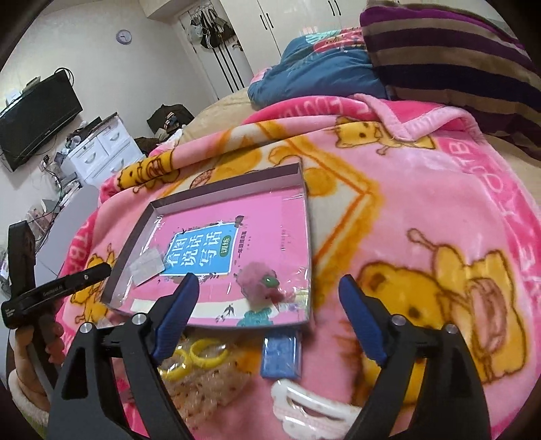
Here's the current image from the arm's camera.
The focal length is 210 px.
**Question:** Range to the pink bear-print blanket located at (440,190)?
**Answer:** About 0.207 metres.

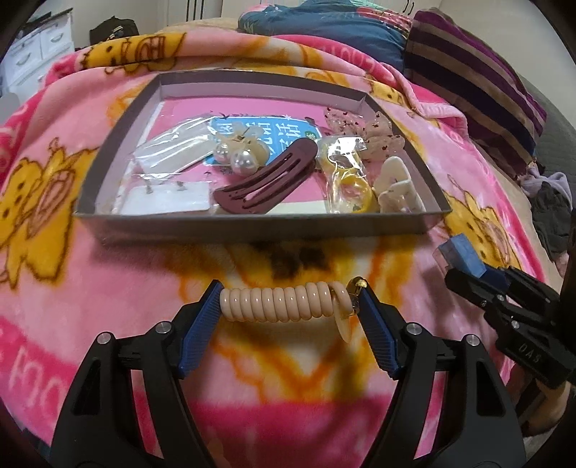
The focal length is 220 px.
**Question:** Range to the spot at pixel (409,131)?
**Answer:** About 0.317 metres.

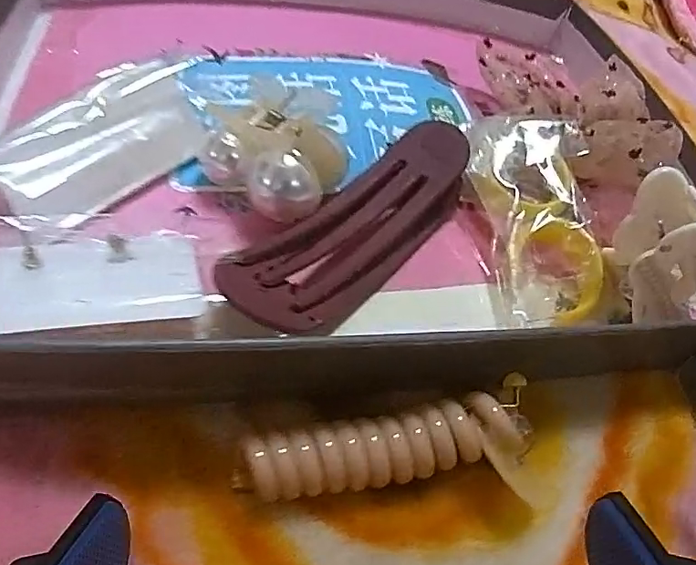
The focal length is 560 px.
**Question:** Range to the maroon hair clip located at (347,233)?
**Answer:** About 0.168 metres.

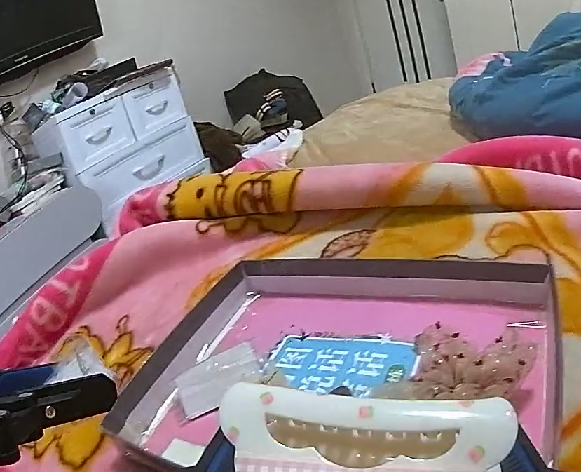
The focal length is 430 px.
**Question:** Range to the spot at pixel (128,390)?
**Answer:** About 0.315 metres.

